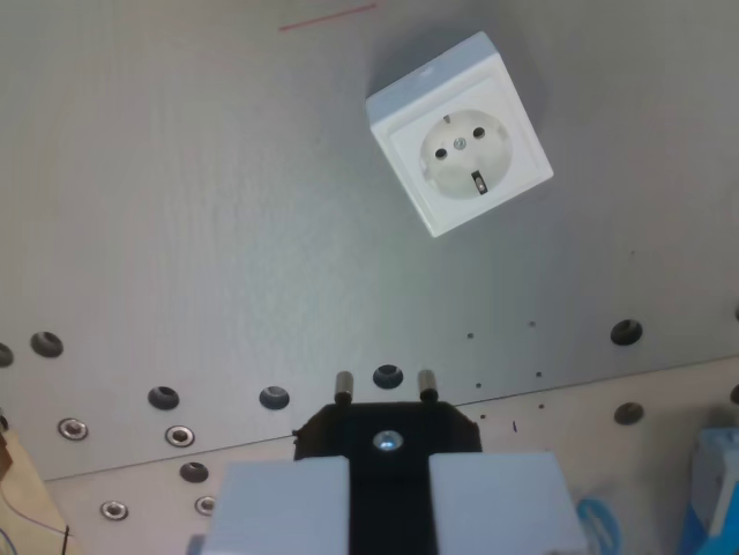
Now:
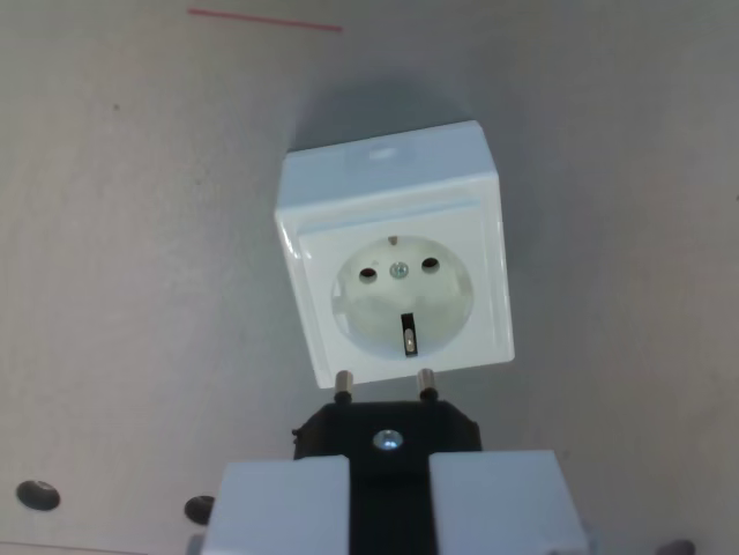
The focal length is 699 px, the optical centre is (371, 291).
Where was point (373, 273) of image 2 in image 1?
[444, 152]
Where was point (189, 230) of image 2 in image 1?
[320, 172]
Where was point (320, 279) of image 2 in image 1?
[410, 159]
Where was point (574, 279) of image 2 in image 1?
[589, 118]
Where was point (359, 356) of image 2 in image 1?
[451, 203]
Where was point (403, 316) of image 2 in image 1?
[472, 173]
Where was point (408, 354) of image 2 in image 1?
[481, 193]
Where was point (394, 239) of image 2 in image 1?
[447, 118]
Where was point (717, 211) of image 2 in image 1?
[674, 33]
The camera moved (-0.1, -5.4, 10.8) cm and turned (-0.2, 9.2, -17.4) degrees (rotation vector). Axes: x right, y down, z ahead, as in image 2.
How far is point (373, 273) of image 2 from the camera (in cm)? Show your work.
In image 1: (444, 152)
Lens distortion: small
Without the rotation = (444, 152) rotated by (0.2, -9.2, 17.4) degrees = (371, 162)
Shift in y = 162 − 273 = -111 px
Pixels from centre = 162 − 291 = -129 px
Depth = (focal length × move down − pixels from centre × move ahead) / shift = (699 × (-5.4) − (-129) × 10.8) / (-111) = (-3774.6 − (-1393.2)) / (-111) = -2381.4 / (-111) = 21.5 cm
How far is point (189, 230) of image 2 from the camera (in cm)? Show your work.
In image 1: (320, 172)
Lens distortion: small
Without the rotation = (320, 172) rotated by (0.2, -9.2, 17.4) degrees = (246, 140)
Shift in y = 140 − 230 = -90 px
Pixels from centre = 140 − 291 = -151 px
Depth = (focal length × move down − pixels from centre × move ahead) / shift = (699 × (-5.4) − (-151) × 10.8) / (-90) = (-3774.6 − (-1630.8)) / (-90) = -2143.8 / (-90) = 23.8 cm
